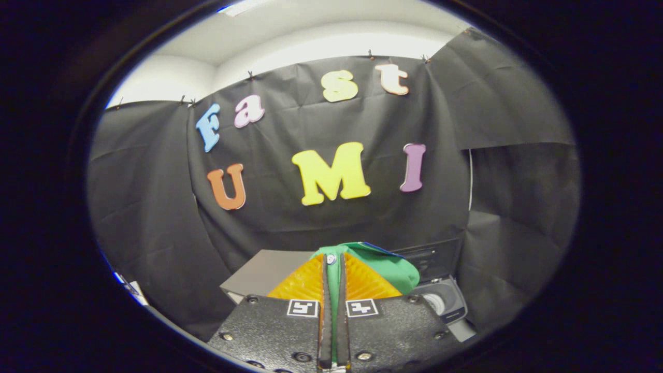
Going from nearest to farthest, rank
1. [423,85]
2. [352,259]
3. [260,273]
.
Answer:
[352,259]
[260,273]
[423,85]

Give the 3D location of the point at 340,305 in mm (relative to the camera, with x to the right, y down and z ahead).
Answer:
(2, 70, 67)

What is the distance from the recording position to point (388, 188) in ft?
2.77

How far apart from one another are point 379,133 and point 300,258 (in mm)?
735

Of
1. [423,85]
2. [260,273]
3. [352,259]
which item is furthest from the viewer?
[423,85]

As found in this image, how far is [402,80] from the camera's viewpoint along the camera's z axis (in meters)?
0.70

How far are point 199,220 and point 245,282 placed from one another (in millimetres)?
830

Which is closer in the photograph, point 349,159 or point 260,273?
point 260,273

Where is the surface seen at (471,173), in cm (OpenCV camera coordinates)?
(76.9, -10.2, 71.3)

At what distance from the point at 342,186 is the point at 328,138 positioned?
28.4 centimetres

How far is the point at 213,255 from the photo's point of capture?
857 millimetres

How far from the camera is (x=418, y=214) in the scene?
87.5cm

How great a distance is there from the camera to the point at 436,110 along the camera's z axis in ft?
2.38

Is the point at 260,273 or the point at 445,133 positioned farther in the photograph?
the point at 445,133

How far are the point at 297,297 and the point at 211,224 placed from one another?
1.24 m

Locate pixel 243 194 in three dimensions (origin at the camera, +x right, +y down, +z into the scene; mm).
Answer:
(-545, 38, 872)

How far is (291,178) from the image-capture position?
0.83 metres

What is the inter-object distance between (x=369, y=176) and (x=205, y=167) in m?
1.03

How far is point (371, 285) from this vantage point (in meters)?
0.09

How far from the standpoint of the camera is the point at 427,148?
2.591 ft

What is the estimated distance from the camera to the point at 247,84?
0.73m

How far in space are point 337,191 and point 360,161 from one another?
20.7 centimetres

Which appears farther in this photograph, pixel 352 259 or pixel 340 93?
pixel 340 93
